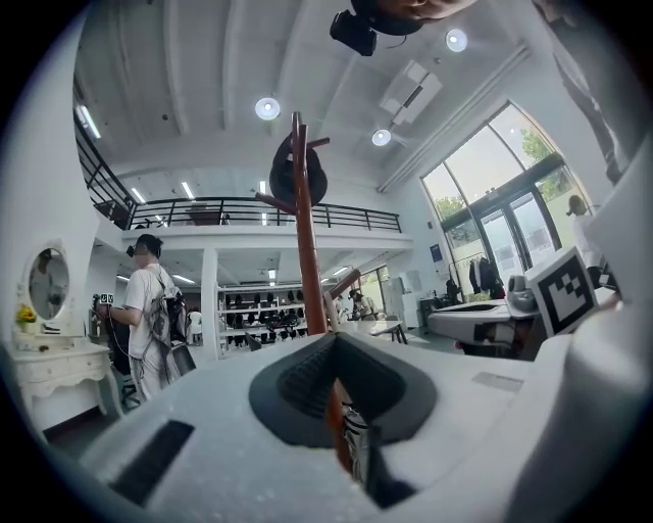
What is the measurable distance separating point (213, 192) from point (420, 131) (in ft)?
21.31

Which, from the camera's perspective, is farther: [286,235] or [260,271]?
[260,271]

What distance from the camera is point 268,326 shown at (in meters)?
2.73

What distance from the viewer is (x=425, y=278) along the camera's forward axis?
4.10 meters

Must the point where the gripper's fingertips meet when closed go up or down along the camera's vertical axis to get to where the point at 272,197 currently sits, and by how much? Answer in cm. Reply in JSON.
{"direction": "up", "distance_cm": 18.0}

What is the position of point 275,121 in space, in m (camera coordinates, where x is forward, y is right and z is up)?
(3.195, -1.450, 3.715)

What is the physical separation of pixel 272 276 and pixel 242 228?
2.05m

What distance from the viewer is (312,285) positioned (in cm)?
25.7

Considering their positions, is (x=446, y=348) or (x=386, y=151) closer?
(x=446, y=348)

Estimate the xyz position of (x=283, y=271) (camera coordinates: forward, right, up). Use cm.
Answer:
(438.5, -136.7, -34.9)

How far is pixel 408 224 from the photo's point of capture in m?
4.58

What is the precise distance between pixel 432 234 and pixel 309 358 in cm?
493.9

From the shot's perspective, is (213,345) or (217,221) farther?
(217,221)

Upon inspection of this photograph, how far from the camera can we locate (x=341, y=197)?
4453mm

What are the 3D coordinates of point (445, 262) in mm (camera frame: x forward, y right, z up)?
(3662, 3160, -76)

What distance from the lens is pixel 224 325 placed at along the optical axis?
2.75m

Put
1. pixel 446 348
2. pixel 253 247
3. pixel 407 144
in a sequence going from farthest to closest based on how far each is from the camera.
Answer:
pixel 407 144, pixel 253 247, pixel 446 348

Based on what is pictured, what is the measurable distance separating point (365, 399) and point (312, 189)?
1.176ft

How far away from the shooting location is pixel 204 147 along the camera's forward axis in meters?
3.07

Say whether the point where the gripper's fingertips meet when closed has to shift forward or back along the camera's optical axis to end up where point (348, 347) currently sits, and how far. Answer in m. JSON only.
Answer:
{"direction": "back", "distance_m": 0.019}

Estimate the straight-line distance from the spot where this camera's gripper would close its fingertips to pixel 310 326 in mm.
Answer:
146

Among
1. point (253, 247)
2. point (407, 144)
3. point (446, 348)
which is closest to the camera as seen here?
point (446, 348)

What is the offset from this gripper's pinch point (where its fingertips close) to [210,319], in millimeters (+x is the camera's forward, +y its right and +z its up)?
(2211, -2201, -1051)

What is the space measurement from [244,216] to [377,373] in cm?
400.7

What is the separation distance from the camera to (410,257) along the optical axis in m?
4.54

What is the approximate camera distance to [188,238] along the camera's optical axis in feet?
8.17

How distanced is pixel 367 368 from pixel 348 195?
4.99 meters
